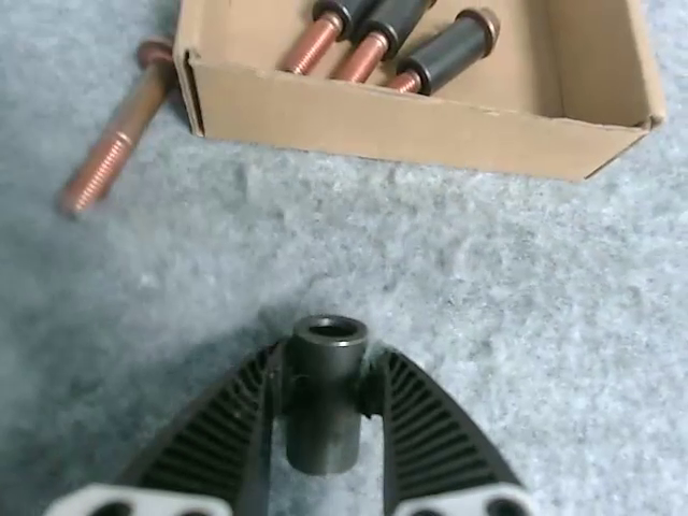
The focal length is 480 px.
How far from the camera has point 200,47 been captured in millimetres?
140

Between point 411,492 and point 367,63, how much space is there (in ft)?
0.501

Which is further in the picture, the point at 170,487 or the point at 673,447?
the point at 673,447

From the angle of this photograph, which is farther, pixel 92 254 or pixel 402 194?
pixel 402 194

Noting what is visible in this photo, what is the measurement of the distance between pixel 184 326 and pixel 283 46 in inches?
4.53

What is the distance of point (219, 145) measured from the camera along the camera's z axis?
6.73 inches

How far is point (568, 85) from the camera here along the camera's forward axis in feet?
0.678

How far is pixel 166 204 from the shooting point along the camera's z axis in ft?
0.522

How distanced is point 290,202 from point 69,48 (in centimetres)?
9.8

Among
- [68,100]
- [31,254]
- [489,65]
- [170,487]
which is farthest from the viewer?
[489,65]

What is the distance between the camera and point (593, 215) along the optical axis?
19.1 cm

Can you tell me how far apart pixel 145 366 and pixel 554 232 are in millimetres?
149

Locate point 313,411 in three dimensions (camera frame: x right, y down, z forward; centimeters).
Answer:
(-1.0, 3.6, 11.3)

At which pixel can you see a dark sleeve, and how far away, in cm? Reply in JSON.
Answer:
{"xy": [324, 399], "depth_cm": 11.3}

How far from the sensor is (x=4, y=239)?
14.7 centimetres

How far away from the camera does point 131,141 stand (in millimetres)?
159

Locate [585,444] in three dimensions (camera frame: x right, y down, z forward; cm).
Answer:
(7.4, 6.0, 15.6)

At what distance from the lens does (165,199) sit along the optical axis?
6.29 inches
